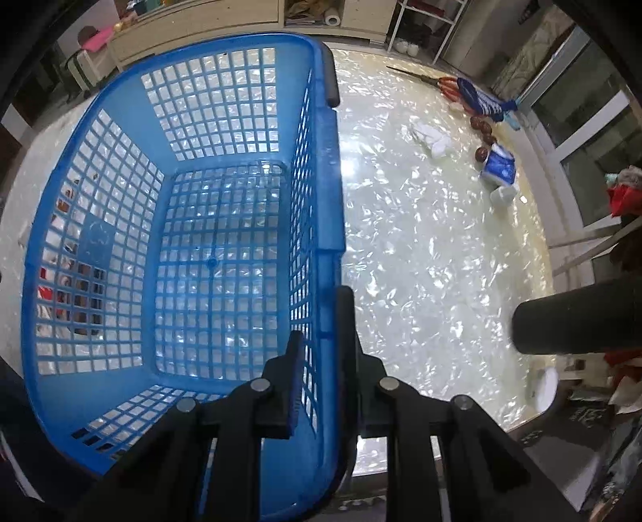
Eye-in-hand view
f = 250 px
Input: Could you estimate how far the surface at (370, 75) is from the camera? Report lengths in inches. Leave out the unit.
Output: 11
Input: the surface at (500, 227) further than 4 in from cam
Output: Yes
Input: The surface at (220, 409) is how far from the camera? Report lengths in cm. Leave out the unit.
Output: 7
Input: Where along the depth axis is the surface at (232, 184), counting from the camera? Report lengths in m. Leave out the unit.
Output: 0.22
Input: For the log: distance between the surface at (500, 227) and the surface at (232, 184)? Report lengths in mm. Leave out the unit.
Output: 319
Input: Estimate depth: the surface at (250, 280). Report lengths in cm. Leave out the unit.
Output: 21
